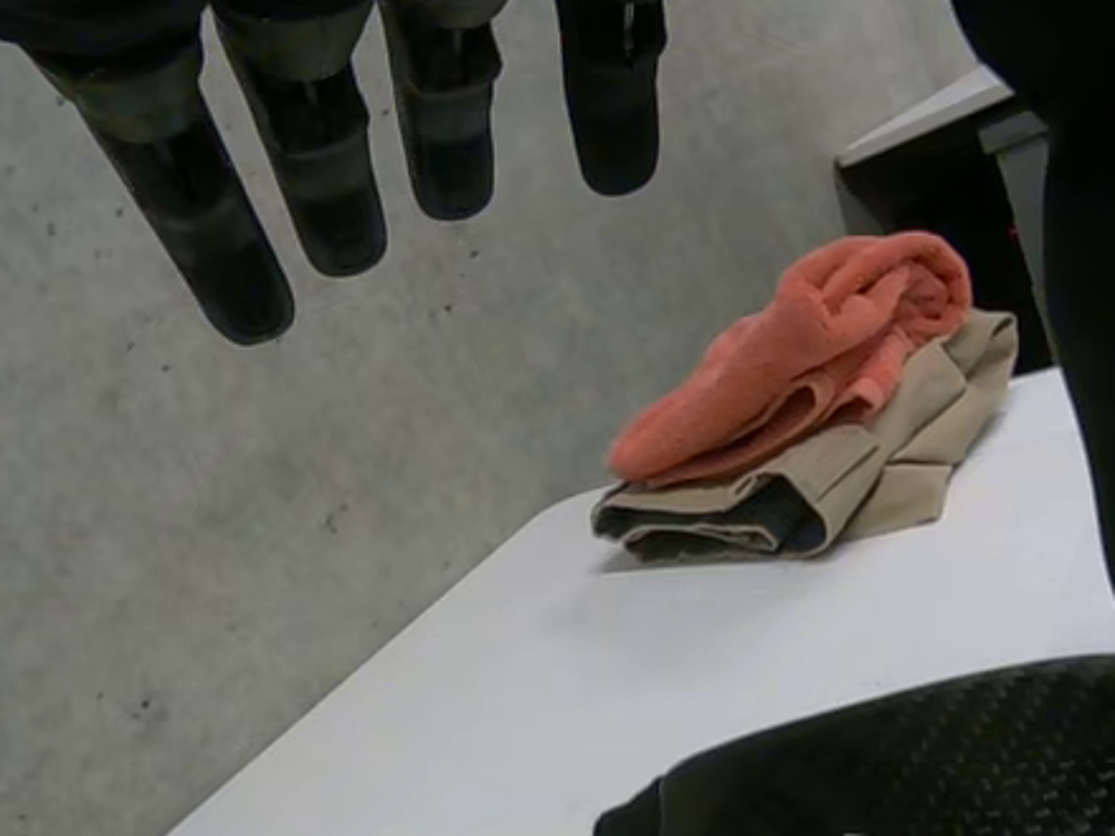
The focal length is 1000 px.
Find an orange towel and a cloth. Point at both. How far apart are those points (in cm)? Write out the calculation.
Orange towel: at (819, 358), depth ~ 54.5 cm
Cloth: at (852, 482), depth ~ 55.7 cm
Offset in the image plane ~ 7.0 cm
Depth offset = 55.7 - 54.5 = 1.2 cm
Total distance = sqrt(offset in the image plane**2 + depth offset**2) = sqrt(7.0**2 + 1.2**2) = 7.1 cm
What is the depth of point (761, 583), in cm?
57.9
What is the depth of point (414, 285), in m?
0.891
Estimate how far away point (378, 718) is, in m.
0.664
